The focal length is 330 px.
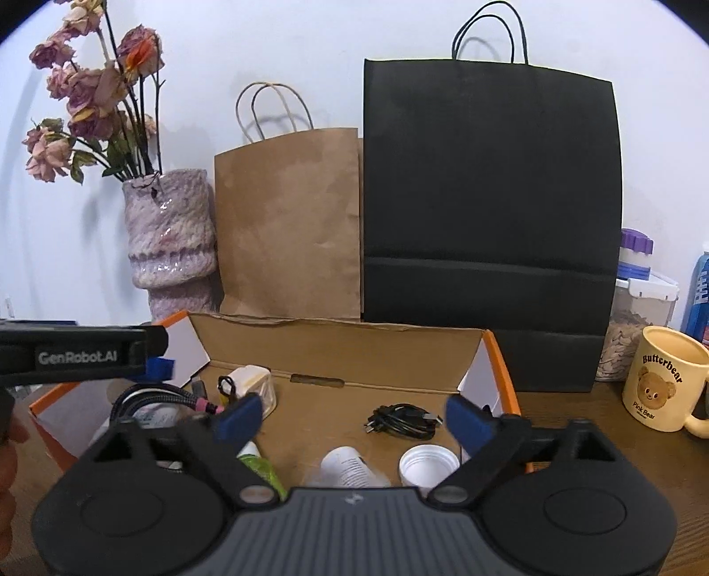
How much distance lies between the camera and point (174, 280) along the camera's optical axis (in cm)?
36.6

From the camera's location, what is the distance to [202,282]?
41.6 cm

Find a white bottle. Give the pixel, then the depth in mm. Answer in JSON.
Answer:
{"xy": [350, 468], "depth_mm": 190}

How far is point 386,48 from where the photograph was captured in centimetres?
30.8

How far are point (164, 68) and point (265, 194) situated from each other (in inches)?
14.07

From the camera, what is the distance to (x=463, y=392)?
0.28 metres

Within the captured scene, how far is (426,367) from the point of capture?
0.30m

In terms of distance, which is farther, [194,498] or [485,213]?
[485,213]

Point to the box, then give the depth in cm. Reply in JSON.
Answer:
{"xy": [337, 330], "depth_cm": 31.1}

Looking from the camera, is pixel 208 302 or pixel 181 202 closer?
pixel 181 202

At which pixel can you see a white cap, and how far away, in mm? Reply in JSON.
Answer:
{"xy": [428, 463], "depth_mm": 202}

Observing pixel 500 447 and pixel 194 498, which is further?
pixel 500 447

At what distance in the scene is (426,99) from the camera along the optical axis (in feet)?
0.80

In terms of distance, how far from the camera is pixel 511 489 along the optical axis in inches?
2.12

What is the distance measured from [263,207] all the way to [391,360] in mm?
229

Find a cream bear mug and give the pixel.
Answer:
(660, 386)

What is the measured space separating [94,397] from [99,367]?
0.579 ft

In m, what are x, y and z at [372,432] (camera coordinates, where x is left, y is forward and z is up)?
(-0.013, 0.262, -0.093)

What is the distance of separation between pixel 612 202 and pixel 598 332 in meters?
0.13

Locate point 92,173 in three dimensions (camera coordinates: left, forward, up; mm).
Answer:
(559, 478, 310)

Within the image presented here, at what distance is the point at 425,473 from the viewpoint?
0.639 ft

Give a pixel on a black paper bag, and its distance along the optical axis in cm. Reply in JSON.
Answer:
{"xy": [488, 222], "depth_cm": 26.6}
